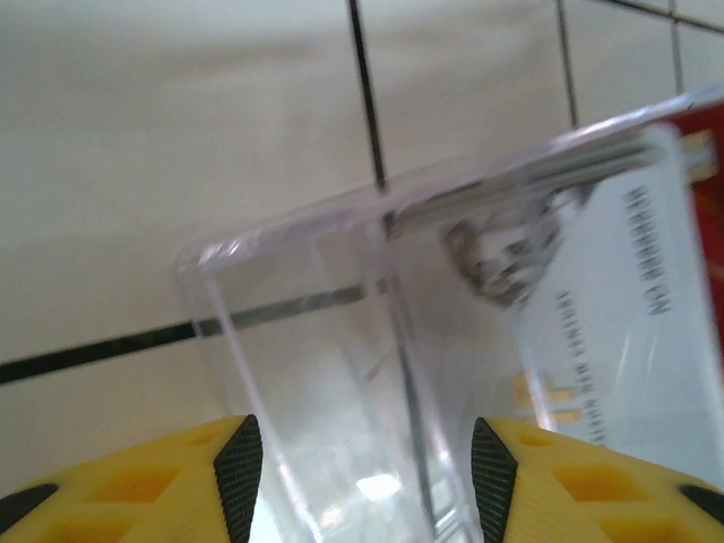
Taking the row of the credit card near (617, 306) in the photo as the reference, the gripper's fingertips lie below it.
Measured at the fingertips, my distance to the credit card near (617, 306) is 59 millimeters.
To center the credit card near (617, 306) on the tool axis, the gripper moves 53 millimeters to the right and 25 millimeters up.
